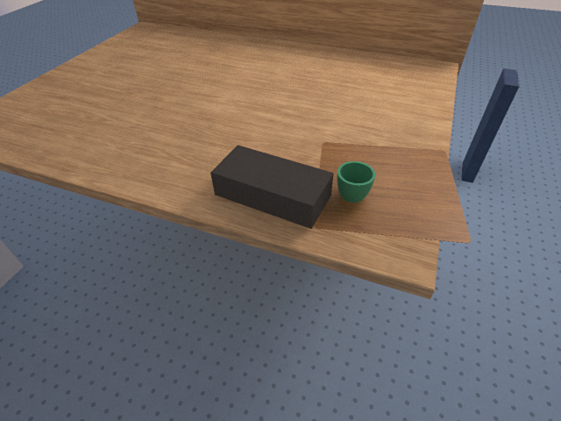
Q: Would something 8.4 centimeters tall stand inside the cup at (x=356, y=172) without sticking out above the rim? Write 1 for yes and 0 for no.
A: 0
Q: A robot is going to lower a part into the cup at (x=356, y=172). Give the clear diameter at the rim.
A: 6.1 centimeters
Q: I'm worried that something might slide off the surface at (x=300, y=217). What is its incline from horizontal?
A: 90 degrees
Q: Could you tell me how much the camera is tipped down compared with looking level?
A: 46 degrees
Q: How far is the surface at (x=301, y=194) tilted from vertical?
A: 90 degrees
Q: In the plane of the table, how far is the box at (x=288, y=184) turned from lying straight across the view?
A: 27 degrees
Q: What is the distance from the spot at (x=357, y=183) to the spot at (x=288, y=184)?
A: 12.6 centimeters
